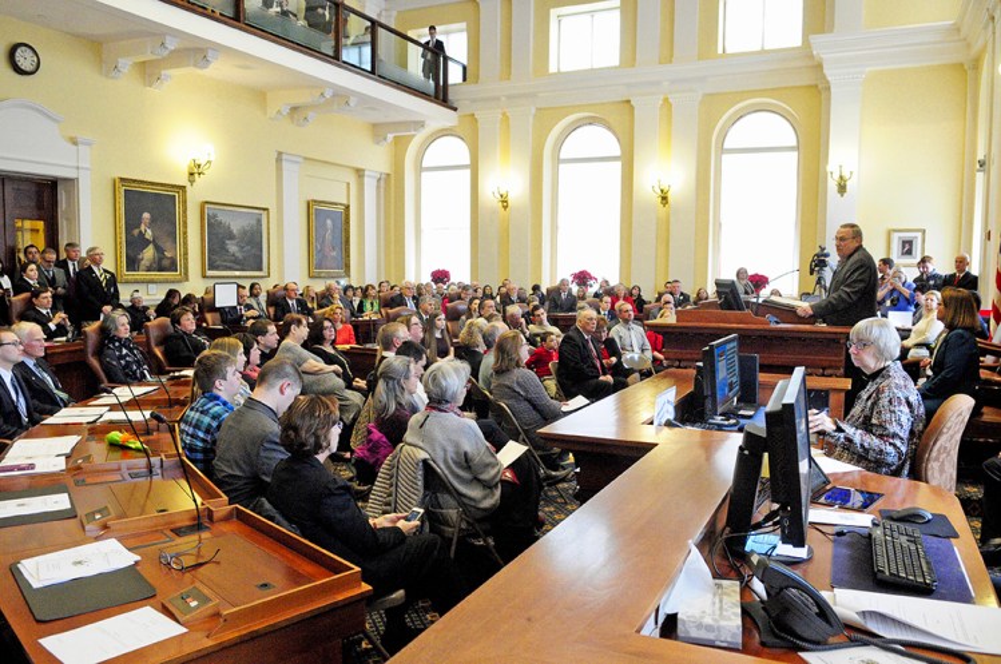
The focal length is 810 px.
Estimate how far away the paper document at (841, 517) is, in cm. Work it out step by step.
Opposite edges: (808, 514), (873, 521)
Actual size across the view ≈ 19.8 cm
Size in the image = sqrt((873 - 808)^2 + (521 - 514)^2) = 65 px
Depth = focal length * actual size / size in the image = 810 * 19.8 / 65 = 246.7 cm
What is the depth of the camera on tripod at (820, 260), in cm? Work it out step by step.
Opposite edges: (821, 245), (818, 273)
Actual size across the view ≈ 26.9 cm
Size in the image = sqrt((821 - 818)^2 + (273 - 245)^2) = 28 px
Depth = focal length * actual size / size in the image = 810 * 26.9 / 28 = 778.2 cm
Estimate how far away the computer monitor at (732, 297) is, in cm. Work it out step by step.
Opposite edges: (730, 279), (730, 310)
Actual size across the view ≈ 26.3 cm
Size in the image = 310 - 279 = 31 px
Depth = focal length * actual size / size in the image = 810 * 26.3 / 31 = 687.2 cm
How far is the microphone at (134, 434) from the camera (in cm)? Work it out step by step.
Opposite edges: (110, 389), (152, 473)
Actual size across the view ≈ 40.2 cm
Size in the image = sqrt((152 - 110)^2 + (473 - 389)^2) = 94 px
Depth = focal length * actual size / size in the image = 810 * 40.2 / 94 = 346.4 cm
